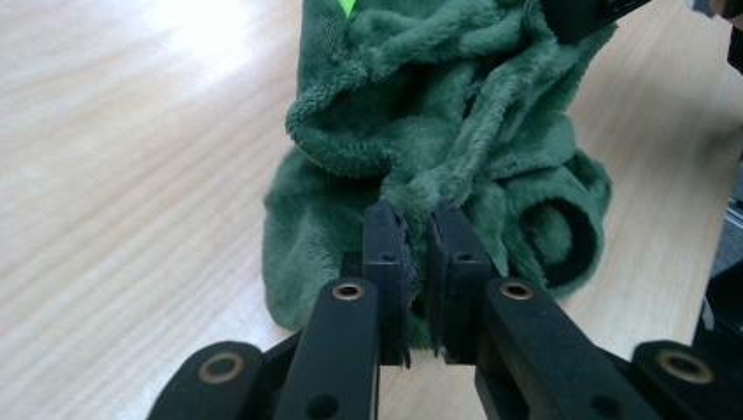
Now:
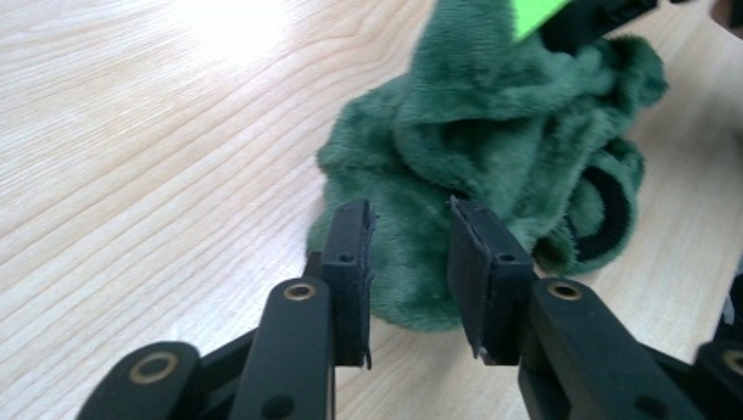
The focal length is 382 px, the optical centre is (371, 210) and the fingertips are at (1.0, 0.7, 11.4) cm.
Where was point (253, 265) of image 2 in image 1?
[228, 315]
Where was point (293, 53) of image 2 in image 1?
[263, 92]
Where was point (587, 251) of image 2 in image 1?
[557, 277]
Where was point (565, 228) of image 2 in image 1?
[532, 259]
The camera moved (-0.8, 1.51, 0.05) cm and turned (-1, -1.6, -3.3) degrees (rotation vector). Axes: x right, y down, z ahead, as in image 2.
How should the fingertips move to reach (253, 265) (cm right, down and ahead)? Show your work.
Match in image 1: (228, 315)
Lens distortion: small
Corrected for the turn = (228, 315) rotated by (1, 1.6, 3.3) degrees = (235, 299)
Disparity in y = 299 - 265 = 34 px
Pixels from centre = 299 - 210 = 89 px
Depth = (focal length × move down - pixels from centre × move ahead) / disparity = (382 × 1.51 - 89 × 0.05) / 34 = (576.82 - 4.45) / 34 = 572.37 / 34 = 16.8 cm
Right of the camera = (x - centre x) × depth / focal length = (253 - 371) × 16.8 / 382 = -5.2 cm
Down from the camera = (y - centre y) × depth / focal length = (265 - 210) × 16.8 / 382 = 2.4 cm
Offset = (right, down, depth) - fingertips = (-5.2, 2.4, 16.8) - (1.0, 0.7, 11.4) = (-6.2, 1.7, 5.4) cm
Between the fingers? no
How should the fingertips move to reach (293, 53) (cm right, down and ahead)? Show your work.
Match in image 1: (263, 92)
Lens distortion: small
Corrected for the turn = (263, 92) rotated by (1, 1.6, 3.3) degrees = (281, 80)
Disparity in y = 80 - 53 = 27 px
Pixels from centre = 80 - 210 = -130 px
Depth = (focal length × move down - pixels from centre × move ahead) / disparity = (382 × 1.51 - (-130) × 0.05) / 27 = (576.82 - (-6.5)) / 27 = 583.32 / 27 = 21.6 cm
Right of the camera ≈ -4.5 cm
Down from the camera ≈ -9.0 cm
Offset = (right, down, depth) - fingertips = (-4.5, -9.0, 21.6) - (1.0, 0.7, 11.4) = (-5.5, -9.7, 10.2) cm
Between the fingers? no
